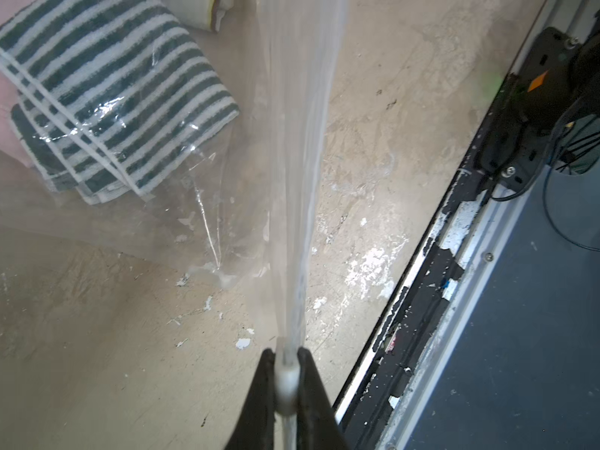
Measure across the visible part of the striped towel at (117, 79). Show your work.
Actual size ≈ 19.2 cm
Opposite edges: (21, 143), (187, 33)
Size in the image = √((187 − 21)² + (143 − 33)²) = 199 px
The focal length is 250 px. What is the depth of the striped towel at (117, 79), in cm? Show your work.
Depth = focal length × actual size / size in the image = 250 × 19.2 / 199 = 24.1 cm
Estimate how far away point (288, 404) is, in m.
0.07
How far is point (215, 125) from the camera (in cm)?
29.1
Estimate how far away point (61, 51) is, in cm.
23.2
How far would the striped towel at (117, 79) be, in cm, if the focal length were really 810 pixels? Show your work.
Depth = focal length × actual size / size in the image = 810 × 19.2 / 199 = 78.2 cm
